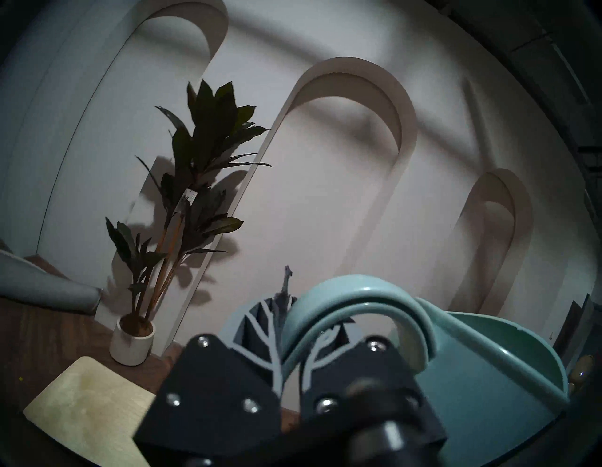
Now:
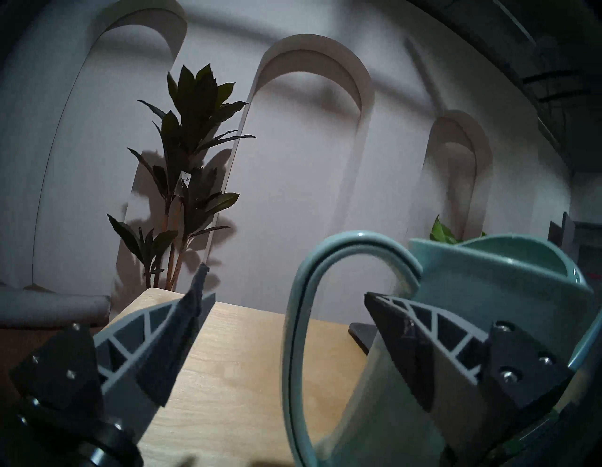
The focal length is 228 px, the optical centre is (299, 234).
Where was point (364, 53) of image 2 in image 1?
[415, 88]
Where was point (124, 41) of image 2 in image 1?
[165, 33]
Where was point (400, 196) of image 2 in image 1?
[422, 254]
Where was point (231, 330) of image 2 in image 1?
hidden
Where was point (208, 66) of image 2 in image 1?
[230, 84]
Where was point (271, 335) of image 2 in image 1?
hidden
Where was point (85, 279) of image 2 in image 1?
[84, 266]
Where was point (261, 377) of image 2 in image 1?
out of view
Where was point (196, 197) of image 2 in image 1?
[198, 216]
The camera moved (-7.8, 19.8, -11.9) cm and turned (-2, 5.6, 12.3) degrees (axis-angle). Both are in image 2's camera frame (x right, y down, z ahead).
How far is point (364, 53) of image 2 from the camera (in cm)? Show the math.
In image 1: (415, 88)
Lens distortion: too large to triangulate
Estimated depth ≈ 147.7 cm
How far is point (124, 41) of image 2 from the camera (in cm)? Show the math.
In image 1: (165, 33)
Lens distortion: too large to triangulate
Estimated depth ≈ 124.1 cm
